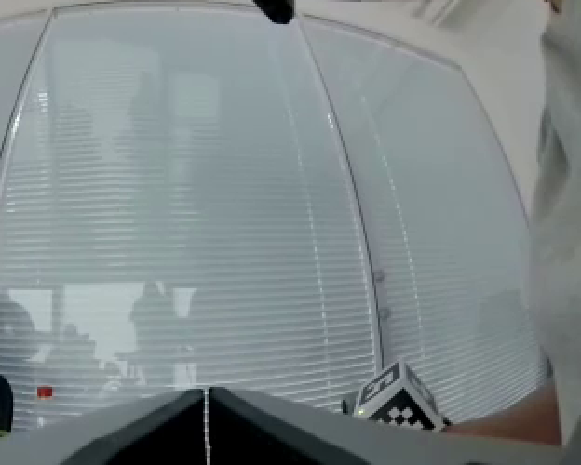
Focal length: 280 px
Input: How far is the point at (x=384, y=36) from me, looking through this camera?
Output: 141.8 cm
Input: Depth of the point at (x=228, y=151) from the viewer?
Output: 82.4 cm
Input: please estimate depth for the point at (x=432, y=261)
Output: 99.3 cm
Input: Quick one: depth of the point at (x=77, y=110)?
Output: 68.0 cm
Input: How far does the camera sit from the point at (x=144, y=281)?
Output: 61.6 cm
